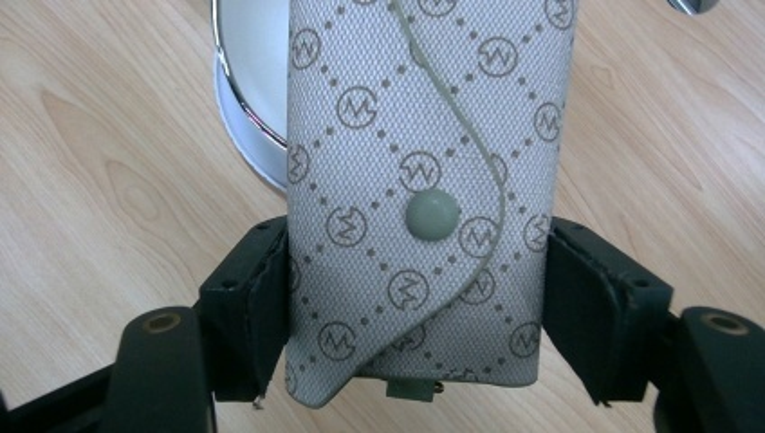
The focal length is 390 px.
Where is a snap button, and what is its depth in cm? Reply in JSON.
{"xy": [433, 217], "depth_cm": 7.7}
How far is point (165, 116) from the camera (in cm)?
23.7
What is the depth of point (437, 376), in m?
0.085
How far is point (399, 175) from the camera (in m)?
0.078
